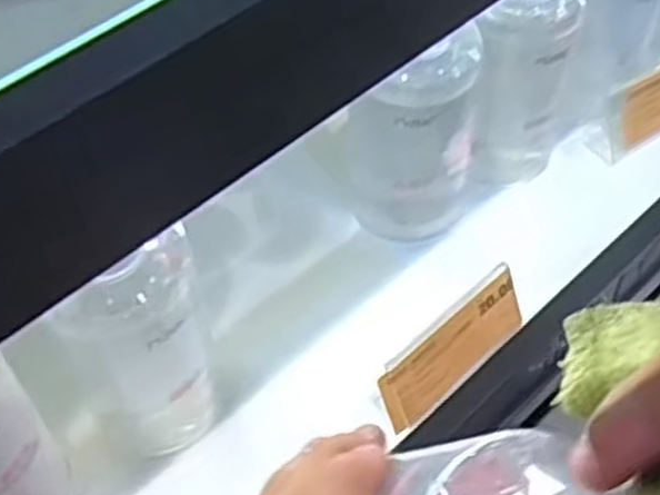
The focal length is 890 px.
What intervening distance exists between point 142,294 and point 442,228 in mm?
186

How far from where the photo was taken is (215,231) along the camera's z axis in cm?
48.4

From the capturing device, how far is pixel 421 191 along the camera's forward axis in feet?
1.44

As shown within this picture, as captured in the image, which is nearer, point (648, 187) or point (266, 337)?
point (266, 337)

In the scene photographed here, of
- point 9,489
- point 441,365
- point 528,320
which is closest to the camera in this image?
point 9,489

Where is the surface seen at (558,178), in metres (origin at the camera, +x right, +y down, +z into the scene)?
(0.129, -0.039, 0.500)

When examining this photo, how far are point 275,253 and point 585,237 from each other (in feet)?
0.55

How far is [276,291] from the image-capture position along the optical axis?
464mm

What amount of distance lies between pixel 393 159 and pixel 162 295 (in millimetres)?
140

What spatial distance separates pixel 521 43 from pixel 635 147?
0.384ft

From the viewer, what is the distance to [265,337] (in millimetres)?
448

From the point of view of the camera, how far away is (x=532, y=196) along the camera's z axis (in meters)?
0.49

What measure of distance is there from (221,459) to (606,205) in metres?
0.25

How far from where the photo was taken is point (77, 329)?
0.34 m

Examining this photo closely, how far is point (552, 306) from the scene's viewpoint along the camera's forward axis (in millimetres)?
454

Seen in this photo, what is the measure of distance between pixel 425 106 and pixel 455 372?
122mm

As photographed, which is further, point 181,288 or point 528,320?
point 528,320

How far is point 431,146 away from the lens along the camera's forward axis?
0.42m

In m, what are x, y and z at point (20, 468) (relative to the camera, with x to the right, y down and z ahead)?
(-0.110, 0.079, 0.320)

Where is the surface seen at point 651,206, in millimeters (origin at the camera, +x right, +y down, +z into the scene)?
(178, -23, 486)

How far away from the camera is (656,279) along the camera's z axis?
0.50 m

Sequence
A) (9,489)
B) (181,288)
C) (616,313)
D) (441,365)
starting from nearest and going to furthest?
(616,313) → (9,489) → (181,288) → (441,365)

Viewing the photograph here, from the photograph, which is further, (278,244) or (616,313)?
(278,244)
